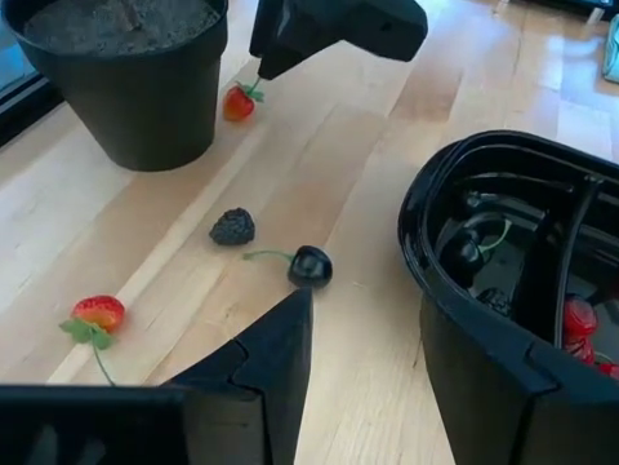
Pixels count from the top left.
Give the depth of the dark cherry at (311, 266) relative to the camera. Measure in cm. Depth: 23.6 cm.
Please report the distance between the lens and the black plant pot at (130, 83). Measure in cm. About 22.4 cm from the camera.
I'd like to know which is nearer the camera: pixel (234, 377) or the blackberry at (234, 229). Should be pixel (234, 377).
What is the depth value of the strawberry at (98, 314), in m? 0.213 m or so.
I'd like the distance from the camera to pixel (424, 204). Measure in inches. It's about 9.2 in away.
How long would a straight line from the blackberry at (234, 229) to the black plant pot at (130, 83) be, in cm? Somewhere around 9.6 cm.
